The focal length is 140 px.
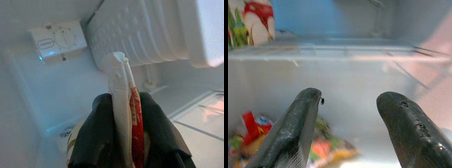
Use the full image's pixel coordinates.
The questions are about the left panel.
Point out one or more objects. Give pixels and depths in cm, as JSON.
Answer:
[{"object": "thermostat dial", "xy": [57, 36], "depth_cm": 24.3}]

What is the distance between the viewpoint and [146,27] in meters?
0.126

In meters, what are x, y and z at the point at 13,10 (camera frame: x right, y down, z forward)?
(-0.119, -0.088, 0.169)

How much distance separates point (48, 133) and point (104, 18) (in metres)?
0.244

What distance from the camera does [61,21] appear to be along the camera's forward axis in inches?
9.18

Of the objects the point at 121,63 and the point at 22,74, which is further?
the point at 22,74

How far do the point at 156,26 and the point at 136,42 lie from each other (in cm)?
3.5

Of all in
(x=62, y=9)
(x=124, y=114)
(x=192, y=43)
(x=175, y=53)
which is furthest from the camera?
(x=62, y=9)

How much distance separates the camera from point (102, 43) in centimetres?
24.1

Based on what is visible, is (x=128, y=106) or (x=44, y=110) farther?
(x=44, y=110)

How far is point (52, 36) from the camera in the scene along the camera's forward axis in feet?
0.787

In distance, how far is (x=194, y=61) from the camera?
0.093m

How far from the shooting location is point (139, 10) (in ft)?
0.414

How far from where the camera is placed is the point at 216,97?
26.4 cm

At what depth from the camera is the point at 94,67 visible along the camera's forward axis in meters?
0.316

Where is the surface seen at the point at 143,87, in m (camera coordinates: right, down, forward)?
(0.079, 0.009, 0.381)

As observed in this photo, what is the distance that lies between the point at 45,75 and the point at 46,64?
0.021 meters

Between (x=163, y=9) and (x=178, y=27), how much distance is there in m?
0.016
